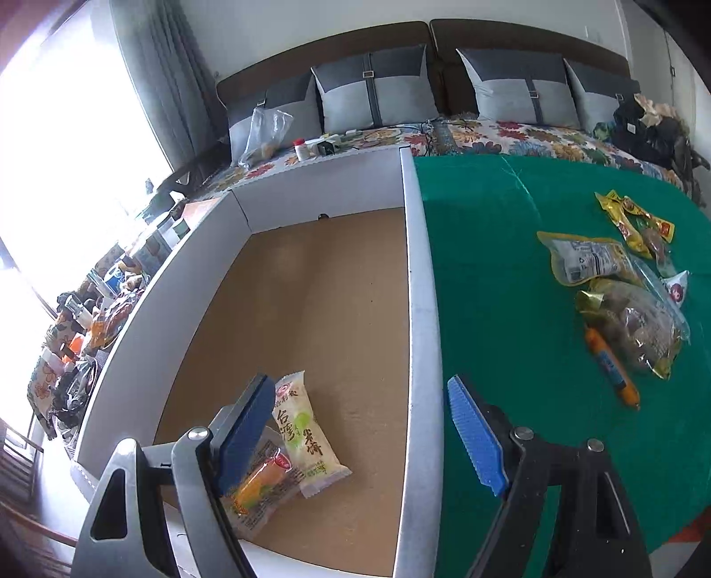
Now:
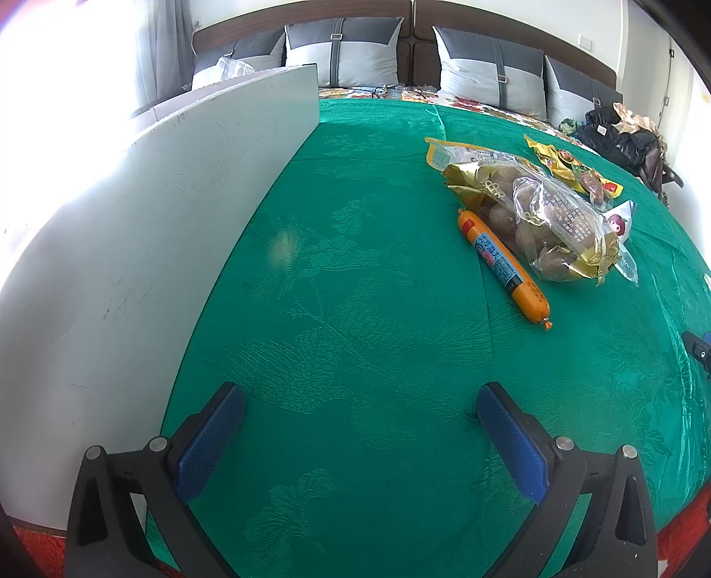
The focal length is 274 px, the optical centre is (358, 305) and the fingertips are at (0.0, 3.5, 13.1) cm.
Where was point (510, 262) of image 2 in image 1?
[619, 370]
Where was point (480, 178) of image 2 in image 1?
[602, 309]
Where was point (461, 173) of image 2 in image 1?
[589, 303]
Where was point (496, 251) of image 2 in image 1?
[611, 364]
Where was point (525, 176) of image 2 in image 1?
[630, 302]
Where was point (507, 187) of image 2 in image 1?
[618, 310]
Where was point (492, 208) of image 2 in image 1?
[606, 324]
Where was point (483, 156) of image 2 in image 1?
[586, 253]
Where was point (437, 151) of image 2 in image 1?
[557, 261]
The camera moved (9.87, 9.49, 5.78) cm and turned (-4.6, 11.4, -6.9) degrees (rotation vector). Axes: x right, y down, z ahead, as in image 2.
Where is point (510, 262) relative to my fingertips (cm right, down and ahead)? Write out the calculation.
Match in image 1: (619, 370)
Lens distortion: too large to triangulate
Estimated depth ≈ 14.1 cm
Right of the camera ≈ 8.9 cm
Down from the camera ≈ -2.5 cm
From the fingertips = (right, down, depth) - fingertips = (8.9, -2.5, 14.1) - (0.0, 3.5, 13.1) = (8.9, -6.0, 1.0) cm
Between the fingers? no
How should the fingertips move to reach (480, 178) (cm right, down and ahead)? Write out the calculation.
Match in image 1: (602, 309)
Lens distortion: too large to triangulate
Estimated depth ≈ 15.3 cm
Right of the camera ≈ 7.9 cm
Down from the camera ≈ -8.3 cm
From the fingertips = (right, down, depth) - fingertips = (7.9, -8.3, 15.3) - (0.0, 3.5, 13.1) = (7.9, -11.8, 2.2) cm
Between the fingers? no
